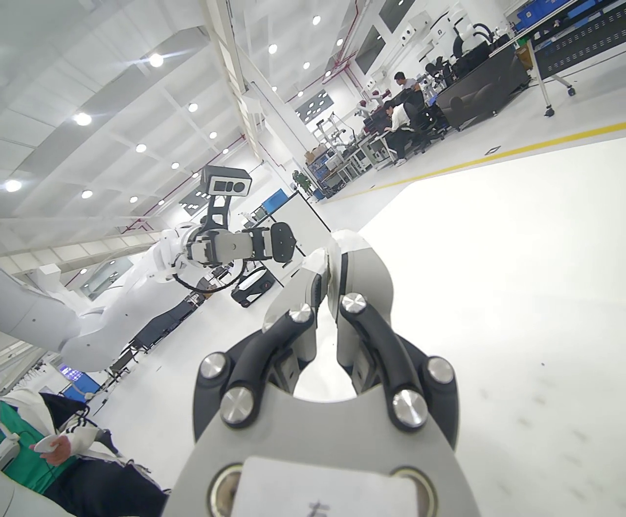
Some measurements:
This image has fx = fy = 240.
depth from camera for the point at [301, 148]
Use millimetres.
The point at [301, 148] sits about 6068 millimetres away.
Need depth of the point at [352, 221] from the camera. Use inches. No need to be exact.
Roughly 161 inches.
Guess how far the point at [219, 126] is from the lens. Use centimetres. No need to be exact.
Looks like 583 centimetres.
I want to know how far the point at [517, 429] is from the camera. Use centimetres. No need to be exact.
The point at [517, 429] sits about 14 centimetres away.
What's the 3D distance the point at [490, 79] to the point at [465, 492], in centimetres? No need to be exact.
Approximately 514 centimetres.
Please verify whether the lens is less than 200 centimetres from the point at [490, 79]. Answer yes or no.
no
